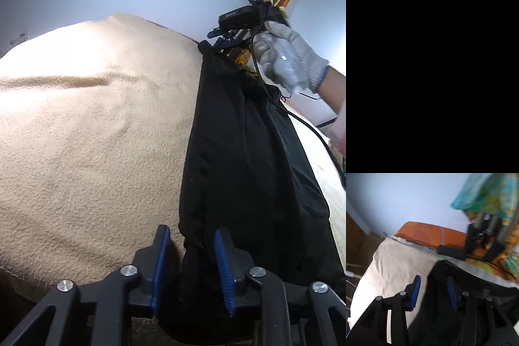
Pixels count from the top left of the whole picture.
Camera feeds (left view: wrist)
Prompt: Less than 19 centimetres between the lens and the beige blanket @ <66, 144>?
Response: Yes.

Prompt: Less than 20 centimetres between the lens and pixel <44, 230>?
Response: Yes.

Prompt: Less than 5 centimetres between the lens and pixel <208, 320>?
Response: No.

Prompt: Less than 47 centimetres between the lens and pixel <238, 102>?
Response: Yes.

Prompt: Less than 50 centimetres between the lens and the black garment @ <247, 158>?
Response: Yes.

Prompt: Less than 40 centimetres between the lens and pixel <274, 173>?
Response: Yes.

